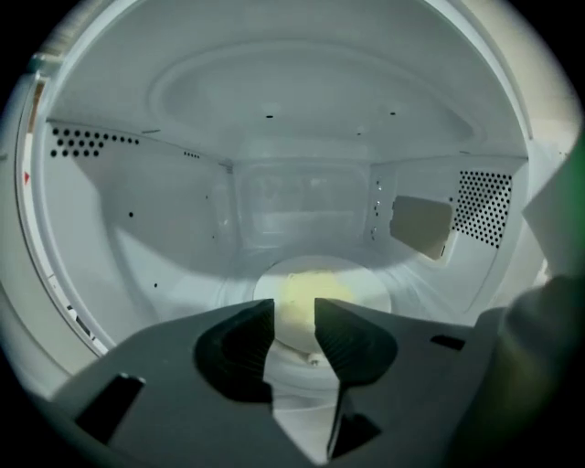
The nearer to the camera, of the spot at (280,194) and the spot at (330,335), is the spot at (330,335).
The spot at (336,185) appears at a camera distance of 0.304 m.
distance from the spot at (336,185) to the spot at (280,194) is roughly 0.133 m
